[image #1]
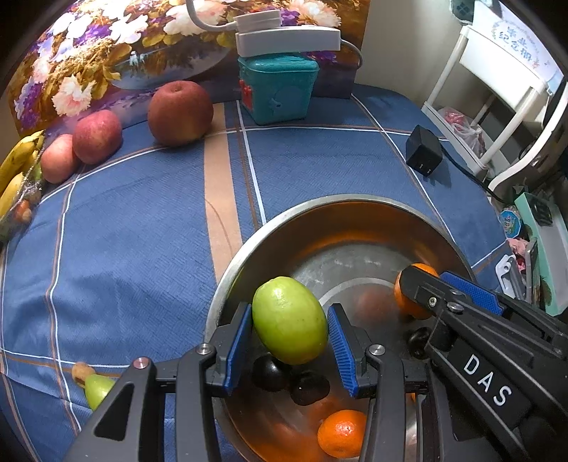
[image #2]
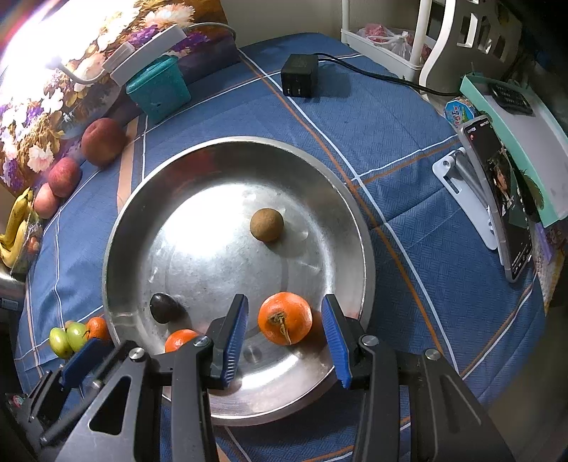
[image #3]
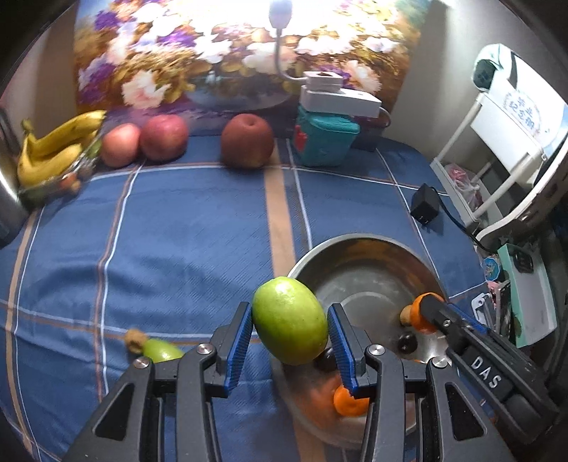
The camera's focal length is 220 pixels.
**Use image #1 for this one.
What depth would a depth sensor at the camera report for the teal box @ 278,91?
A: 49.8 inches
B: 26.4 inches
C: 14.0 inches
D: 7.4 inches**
D

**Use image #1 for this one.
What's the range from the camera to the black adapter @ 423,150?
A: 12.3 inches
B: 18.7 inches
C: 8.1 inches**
C

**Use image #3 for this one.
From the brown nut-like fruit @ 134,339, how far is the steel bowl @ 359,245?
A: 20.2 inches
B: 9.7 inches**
B

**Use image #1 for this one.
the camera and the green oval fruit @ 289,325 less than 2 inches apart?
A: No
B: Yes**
A

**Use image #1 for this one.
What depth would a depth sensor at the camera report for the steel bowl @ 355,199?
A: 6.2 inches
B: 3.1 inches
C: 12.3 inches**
A

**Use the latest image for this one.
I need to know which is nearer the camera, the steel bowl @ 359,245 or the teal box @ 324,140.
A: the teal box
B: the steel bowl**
B

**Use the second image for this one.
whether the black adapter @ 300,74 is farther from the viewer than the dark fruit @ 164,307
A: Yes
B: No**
A

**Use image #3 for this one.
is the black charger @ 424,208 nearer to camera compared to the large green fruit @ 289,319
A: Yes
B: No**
B

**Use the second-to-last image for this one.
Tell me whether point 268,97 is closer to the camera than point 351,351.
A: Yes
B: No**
B

